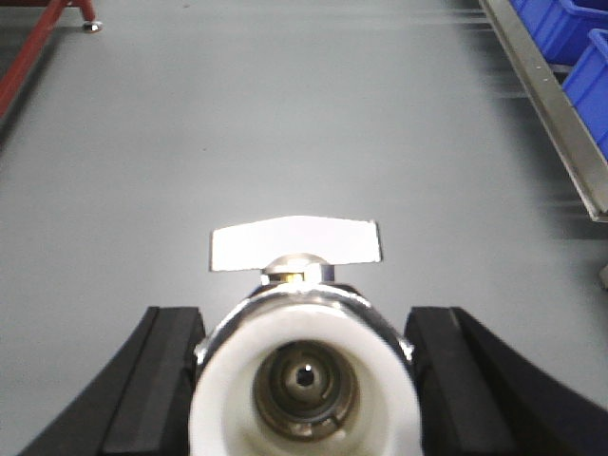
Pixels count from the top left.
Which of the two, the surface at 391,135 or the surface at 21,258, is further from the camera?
the surface at 391,135
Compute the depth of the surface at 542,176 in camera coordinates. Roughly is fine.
163 centimeters
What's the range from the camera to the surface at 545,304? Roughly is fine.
133 centimeters
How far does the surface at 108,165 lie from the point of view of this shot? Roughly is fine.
158 centimeters
